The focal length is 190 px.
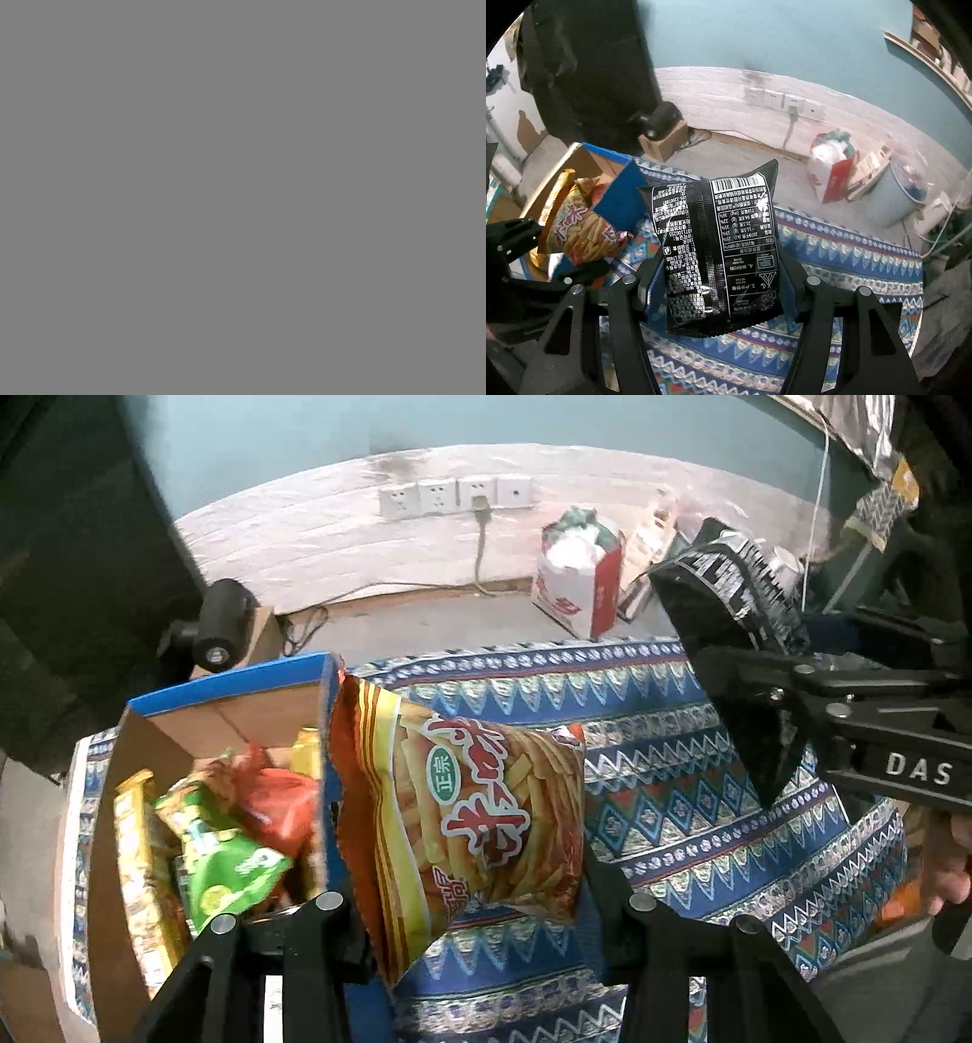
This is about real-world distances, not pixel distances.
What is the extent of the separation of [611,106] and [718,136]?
0.59m

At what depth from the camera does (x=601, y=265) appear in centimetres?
13.6

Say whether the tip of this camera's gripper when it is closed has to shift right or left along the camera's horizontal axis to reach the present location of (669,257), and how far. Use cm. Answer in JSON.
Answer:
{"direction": "left", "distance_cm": 2.9}

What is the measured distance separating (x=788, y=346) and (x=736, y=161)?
81.8 centimetres

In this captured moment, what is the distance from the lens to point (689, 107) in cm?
92.4

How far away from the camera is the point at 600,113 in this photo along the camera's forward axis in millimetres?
645

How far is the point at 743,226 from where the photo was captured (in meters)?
0.10

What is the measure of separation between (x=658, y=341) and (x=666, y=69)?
104.9cm

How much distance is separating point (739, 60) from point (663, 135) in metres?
0.52

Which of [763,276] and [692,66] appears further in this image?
[692,66]

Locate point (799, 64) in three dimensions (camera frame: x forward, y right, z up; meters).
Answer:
(0.523, 0.290, 0.486)

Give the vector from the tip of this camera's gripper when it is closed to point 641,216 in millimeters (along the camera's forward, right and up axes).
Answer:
(218, -159, -3)

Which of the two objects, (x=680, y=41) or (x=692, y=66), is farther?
(x=692, y=66)

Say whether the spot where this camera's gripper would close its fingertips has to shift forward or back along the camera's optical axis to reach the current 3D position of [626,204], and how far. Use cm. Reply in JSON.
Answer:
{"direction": "forward", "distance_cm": 17.0}

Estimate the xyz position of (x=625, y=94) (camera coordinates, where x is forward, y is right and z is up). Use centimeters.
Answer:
(71.8, -45.6, 48.6)

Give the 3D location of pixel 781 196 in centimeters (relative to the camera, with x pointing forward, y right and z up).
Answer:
(79.4, 26.1, 0.2)

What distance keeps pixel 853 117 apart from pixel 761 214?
0.77m

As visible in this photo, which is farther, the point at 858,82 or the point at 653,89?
the point at 653,89

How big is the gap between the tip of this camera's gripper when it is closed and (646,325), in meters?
0.23

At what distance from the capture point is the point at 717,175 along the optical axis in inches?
34.66

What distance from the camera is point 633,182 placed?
0.30 metres

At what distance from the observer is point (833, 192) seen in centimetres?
67.5

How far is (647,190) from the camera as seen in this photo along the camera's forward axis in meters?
0.11

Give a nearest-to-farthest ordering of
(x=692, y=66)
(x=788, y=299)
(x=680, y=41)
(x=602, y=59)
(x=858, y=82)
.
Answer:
(x=788, y=299)
(x=858, y=82)
(x=602, y=59)
(x=680, y=41)
(x=692, y=66)

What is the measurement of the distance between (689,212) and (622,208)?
0.25 metres

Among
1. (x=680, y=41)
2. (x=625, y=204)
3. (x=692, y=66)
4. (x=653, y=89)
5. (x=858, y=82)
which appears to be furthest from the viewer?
(x=653, y=89)

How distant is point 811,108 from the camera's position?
644 mm
